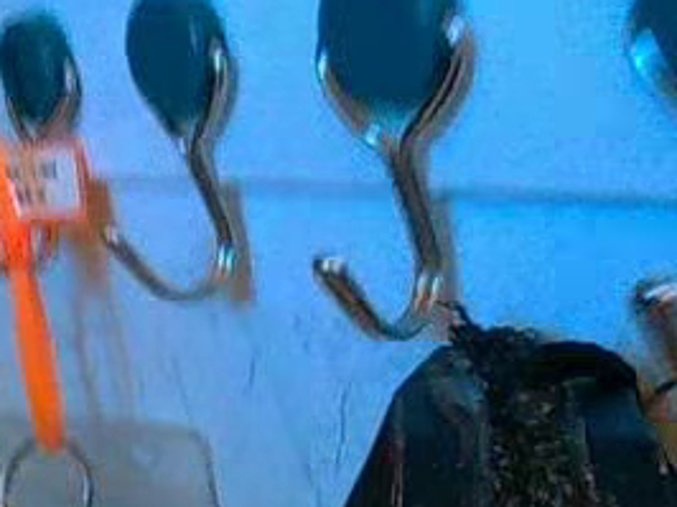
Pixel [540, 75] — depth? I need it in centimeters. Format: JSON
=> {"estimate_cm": 9.9}
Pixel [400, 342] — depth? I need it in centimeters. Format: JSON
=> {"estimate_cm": 12.1}
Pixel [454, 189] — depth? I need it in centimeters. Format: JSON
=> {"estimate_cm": 10.9}
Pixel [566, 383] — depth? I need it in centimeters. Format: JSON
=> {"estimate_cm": 8.8}
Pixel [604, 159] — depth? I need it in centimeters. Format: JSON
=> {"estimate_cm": 9.7}
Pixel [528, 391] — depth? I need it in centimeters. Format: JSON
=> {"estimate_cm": 8.8}
